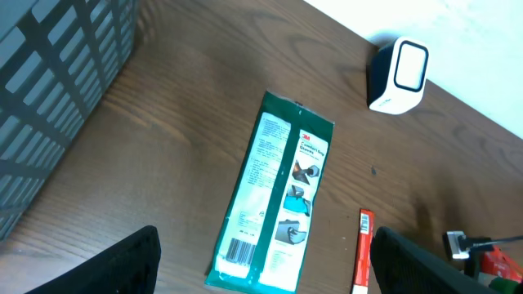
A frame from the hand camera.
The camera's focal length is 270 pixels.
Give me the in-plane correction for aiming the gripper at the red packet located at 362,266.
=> Right: 166 mm; down: 304 mm
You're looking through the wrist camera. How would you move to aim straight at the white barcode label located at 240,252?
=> Left: 32 mm; down: 219 mm
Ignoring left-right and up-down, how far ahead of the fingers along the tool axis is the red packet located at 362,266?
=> 241 mm
